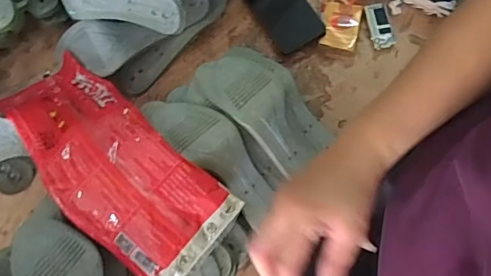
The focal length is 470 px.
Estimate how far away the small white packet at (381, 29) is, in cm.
71.2
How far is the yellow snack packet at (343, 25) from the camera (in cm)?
70.8
